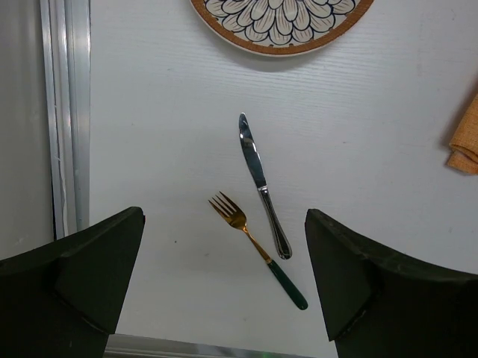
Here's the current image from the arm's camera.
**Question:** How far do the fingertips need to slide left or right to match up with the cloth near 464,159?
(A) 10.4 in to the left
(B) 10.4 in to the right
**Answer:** (B)

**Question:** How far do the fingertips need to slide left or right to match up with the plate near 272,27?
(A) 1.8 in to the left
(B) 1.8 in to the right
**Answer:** (B)

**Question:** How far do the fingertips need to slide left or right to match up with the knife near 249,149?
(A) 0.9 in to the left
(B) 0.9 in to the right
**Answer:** (B)

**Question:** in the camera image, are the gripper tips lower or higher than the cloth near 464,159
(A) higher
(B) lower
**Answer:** (B)

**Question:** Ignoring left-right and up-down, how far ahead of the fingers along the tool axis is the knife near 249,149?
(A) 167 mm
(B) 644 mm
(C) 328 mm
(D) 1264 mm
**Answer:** (A)

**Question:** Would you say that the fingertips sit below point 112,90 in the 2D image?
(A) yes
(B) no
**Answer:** (A)

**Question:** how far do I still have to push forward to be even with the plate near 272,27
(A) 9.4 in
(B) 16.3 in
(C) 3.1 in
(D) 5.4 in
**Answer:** (A)

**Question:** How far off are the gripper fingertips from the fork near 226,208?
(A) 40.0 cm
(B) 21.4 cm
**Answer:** (B)

